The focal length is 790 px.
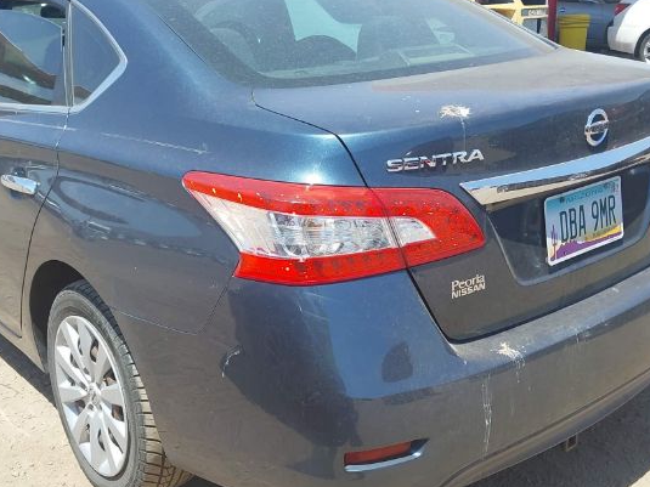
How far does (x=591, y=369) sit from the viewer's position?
7.17 ft

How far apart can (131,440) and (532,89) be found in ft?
5.02

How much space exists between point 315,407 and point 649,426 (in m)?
1.70

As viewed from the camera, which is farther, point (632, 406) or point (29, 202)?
point (632, 406)

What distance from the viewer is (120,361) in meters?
2.31

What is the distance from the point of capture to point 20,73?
9.35 feet

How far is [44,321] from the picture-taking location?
2836 mm

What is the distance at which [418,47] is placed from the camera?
2651mm

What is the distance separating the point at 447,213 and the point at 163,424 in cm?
98

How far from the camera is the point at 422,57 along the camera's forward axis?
257 centimetres

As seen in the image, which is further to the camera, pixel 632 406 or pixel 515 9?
pixel 515 9

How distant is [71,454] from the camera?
288cm

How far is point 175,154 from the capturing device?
205cm

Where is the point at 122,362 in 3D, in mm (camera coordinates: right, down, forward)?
(-599, 352, 2310)

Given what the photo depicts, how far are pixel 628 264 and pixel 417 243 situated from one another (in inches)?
33.5

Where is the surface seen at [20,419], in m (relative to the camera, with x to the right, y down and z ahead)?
(-1.23, 0.71, 3.13)

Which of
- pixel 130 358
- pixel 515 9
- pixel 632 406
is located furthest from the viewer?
pixel 515 9

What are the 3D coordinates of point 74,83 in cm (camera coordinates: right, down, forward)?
(-82, -53, 254)

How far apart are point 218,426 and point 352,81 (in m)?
1.02

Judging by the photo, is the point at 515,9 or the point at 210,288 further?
the point at 515,9

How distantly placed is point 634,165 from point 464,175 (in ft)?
2.25

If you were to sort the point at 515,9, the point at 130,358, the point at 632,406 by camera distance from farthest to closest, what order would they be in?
the point at 515,9 > the point at 632,406 > the point at 130,358

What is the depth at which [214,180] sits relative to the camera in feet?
6.34
